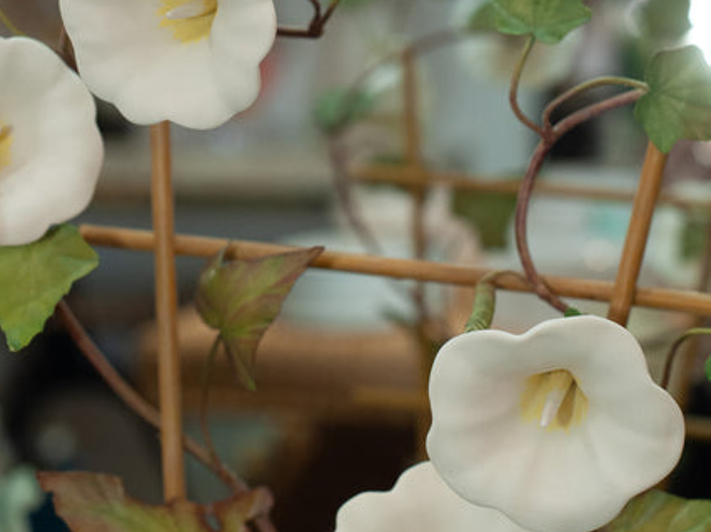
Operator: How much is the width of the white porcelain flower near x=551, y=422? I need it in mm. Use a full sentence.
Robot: The width across the white porcelain flower near x=551, y=422 works out to 54 millimetres.
